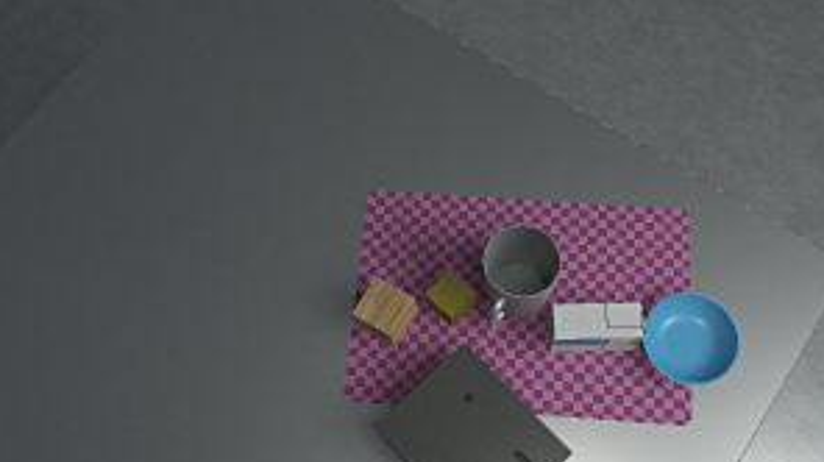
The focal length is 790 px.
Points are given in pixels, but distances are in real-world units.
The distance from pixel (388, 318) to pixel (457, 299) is 0.082 m.
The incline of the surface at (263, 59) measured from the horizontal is 0 deg.
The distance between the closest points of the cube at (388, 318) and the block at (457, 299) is 0.013 m.
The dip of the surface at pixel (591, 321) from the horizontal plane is 0 deg.
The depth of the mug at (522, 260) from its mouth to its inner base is 0.099 m.
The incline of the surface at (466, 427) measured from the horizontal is 0 deg.
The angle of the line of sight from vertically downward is 24 deg.
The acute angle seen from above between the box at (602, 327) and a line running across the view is 0 deg.
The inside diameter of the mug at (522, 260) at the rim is 0.080 m.
